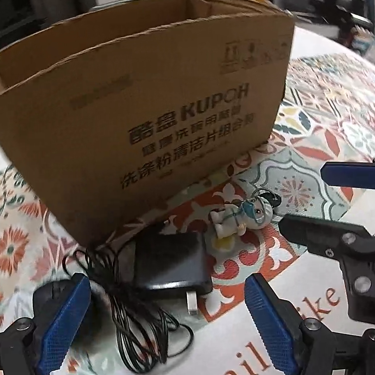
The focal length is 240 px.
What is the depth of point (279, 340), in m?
0.068
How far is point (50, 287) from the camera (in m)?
0.159
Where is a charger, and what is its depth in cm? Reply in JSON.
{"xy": [170, 264], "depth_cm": 15.8}
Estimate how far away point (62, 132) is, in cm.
10.8
